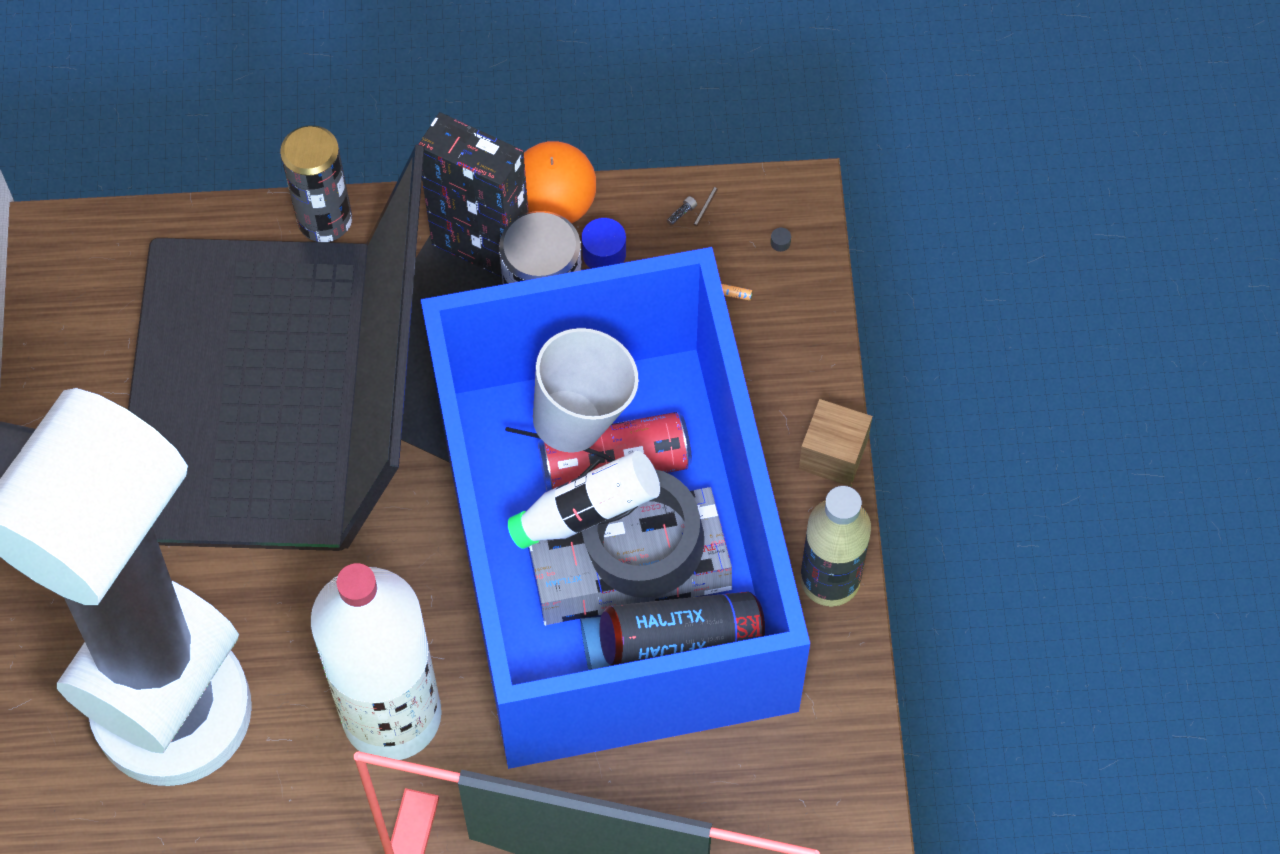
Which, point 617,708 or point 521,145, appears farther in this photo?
point 521,145

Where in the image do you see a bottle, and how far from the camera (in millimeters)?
[377, 661], 2056 millimeters

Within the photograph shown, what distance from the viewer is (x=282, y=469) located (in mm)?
2374

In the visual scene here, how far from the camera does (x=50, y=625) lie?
2324 mm

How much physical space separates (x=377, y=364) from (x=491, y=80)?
1.25m

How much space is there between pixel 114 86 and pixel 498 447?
1.32 m

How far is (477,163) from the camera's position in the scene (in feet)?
7.59

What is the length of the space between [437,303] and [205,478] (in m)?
0.29

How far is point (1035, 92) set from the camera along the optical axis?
347.7 centimetres

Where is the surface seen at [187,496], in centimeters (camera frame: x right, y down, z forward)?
(-41.2, 6.3, 236.4)

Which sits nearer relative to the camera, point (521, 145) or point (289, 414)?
point (289, 414)

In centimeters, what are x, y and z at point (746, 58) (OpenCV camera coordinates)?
(14.3, -49.6, 350.1)

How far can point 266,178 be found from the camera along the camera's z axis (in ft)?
11.23

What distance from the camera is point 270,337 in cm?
243.2

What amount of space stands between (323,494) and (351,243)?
0.26 metres

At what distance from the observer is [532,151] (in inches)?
96.60

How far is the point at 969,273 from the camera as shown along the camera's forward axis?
3.36m
